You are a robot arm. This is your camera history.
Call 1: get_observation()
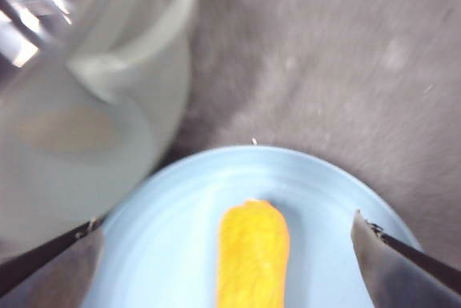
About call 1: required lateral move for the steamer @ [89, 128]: left
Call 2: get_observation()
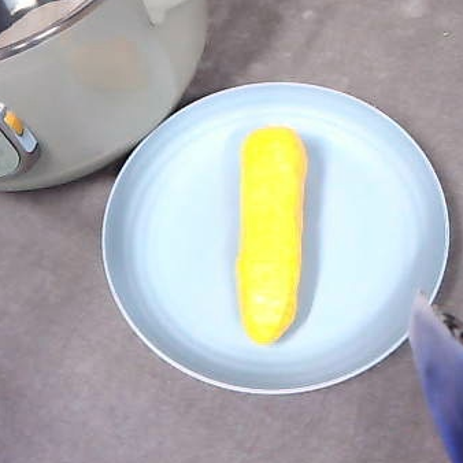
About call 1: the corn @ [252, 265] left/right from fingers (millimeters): right 12
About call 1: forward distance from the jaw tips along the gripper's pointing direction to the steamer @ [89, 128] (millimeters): 54
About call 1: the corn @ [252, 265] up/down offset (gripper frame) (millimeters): down 51
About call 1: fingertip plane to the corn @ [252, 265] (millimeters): 44
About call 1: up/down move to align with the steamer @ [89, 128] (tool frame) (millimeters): up 23
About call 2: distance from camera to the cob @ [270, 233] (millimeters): 345
